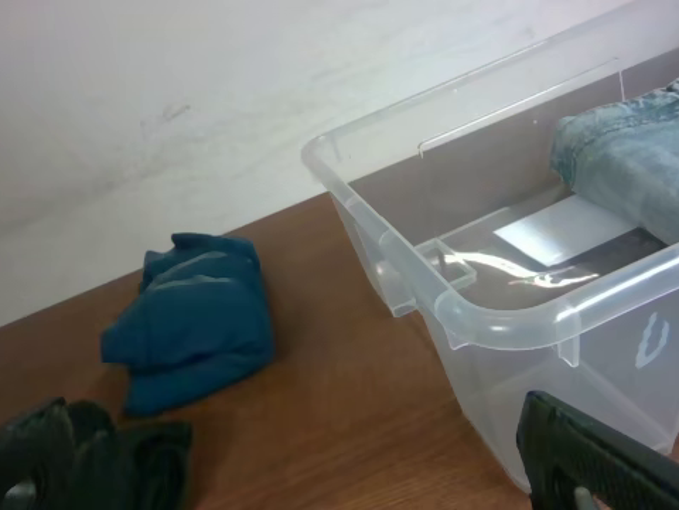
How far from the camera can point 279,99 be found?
0.57 metres

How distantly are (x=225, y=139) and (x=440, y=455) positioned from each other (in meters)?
0.46

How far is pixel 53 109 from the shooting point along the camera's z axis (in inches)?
20.52

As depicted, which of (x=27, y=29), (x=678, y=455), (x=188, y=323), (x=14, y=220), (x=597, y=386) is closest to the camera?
(x=597, y=386)

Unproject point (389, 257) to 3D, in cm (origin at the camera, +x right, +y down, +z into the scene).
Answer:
(2.2, 0.1, 21.3)

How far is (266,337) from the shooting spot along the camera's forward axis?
1.231 ft

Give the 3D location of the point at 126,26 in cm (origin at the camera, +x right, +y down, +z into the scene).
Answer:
(-24.3, -26.1, 50.2)

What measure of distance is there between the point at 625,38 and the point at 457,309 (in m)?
0.36

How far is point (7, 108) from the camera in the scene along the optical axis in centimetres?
50.9

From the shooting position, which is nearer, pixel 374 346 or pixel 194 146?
pixel 374 346

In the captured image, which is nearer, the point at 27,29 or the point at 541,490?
the point at 541,490

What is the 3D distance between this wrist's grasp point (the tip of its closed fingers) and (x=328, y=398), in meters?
0.24

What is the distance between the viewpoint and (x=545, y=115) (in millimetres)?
412

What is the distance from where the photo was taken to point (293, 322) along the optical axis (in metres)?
0.41

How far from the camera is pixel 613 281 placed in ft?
0.50

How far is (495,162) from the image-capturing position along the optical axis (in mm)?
421

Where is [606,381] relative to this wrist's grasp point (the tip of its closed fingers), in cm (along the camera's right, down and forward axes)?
(11.6, 1.7, 9.8)

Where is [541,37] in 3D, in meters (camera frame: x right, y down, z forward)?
(0.259, -0.281, 0.615)

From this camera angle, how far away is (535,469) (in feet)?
0.30

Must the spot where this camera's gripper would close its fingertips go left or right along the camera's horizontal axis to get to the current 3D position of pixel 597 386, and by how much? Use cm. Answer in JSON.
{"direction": "right", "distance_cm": 11.2}

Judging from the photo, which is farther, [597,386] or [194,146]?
[194,146]

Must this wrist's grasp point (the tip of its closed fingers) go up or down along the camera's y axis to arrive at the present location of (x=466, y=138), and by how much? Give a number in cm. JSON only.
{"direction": "up", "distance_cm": 13.4}

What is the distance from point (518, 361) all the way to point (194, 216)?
0.52 m

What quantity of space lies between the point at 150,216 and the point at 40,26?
249 millimetres

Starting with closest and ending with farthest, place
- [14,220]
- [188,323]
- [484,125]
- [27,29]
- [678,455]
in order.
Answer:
1. [678,455]
2. [188,323]
3. [484,125]
4. [27,29]
5. [14,220]

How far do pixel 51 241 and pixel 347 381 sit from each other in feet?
1.57

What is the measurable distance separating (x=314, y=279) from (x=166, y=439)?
211 mm
